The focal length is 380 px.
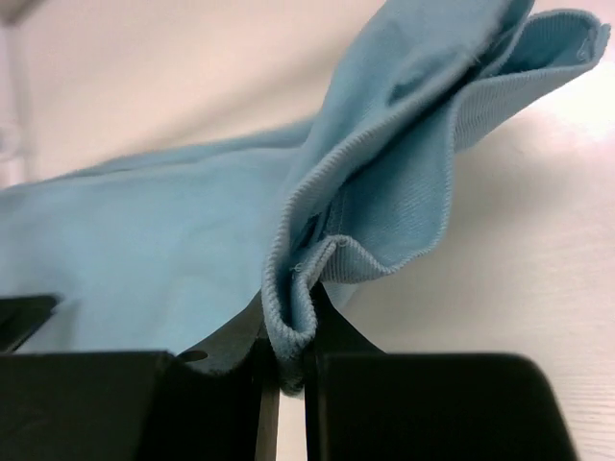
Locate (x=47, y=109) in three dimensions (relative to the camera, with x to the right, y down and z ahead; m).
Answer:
(-0.368, -0.173, 0.527)

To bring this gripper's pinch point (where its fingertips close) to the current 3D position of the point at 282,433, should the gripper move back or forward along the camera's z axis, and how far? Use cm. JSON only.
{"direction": "back", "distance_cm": 6.8}

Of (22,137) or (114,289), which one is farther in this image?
(22,137)

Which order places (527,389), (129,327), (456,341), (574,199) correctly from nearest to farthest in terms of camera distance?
(527,389), (574,199), (456,341), (129,327)

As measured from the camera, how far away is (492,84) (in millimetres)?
132

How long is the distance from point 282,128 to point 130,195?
17.6cm

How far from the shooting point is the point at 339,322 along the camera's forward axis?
0.095 m

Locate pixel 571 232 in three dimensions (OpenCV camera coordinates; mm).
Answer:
(163, 0, 233)

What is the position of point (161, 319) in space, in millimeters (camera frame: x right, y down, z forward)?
(-139, 81, 356)

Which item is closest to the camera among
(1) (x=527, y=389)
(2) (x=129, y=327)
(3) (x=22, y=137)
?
(1) (x=527, y=389)

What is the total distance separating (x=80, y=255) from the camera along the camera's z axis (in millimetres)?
407

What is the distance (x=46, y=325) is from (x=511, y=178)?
47.0 centimetres

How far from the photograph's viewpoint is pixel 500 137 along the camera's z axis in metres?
0.252

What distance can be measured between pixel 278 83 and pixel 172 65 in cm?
14.4

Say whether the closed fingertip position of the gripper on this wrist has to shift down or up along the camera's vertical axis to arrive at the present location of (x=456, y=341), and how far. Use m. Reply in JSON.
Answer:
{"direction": "down", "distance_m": 0.057}

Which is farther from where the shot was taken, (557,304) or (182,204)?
(182,204)

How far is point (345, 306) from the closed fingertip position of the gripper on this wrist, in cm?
16.7

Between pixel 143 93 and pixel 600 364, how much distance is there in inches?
18.82

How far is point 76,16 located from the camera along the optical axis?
495 millimetres

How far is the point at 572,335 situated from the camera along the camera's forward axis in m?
0.233

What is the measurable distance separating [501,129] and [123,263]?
35.6 centimetres

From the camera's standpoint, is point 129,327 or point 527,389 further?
point 129,327

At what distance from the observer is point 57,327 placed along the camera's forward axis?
1.330 ft

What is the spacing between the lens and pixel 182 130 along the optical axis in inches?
15.60

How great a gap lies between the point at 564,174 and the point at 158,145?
0.376 meters

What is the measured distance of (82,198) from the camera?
409 millimetres

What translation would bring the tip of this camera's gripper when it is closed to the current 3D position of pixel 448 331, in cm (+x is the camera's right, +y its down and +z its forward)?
(10.4, 5.1, 12.0)
